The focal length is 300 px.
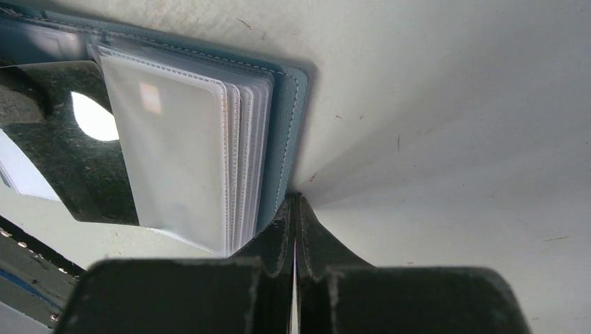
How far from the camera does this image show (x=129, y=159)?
0.129m

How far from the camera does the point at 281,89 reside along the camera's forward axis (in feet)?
0.376

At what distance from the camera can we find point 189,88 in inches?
3.96

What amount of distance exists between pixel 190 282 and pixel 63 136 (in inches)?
5.24

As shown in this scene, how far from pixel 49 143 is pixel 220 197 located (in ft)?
0.259

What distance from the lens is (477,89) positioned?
0.344 ft

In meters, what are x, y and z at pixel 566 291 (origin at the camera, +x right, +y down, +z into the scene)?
(0.141, 0.066, 0.156)

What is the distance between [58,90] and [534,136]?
0.600 ft

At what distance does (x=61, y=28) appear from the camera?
11.2 centimetres

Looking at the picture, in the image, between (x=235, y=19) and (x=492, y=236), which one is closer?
(x=235, y=19)

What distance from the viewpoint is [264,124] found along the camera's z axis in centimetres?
11.5

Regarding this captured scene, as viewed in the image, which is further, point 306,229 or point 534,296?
point 534,296

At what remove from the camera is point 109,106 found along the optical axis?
116 millimetres

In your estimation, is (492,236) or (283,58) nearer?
(283,58)

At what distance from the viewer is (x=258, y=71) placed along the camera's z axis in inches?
4.36

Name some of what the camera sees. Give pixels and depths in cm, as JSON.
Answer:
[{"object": "open card holder", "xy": [286, 125], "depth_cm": 12.3}, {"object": "counter", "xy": [454, 104], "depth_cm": 10.9}]

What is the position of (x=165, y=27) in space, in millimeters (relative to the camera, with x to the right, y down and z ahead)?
(-49, -52, 110)
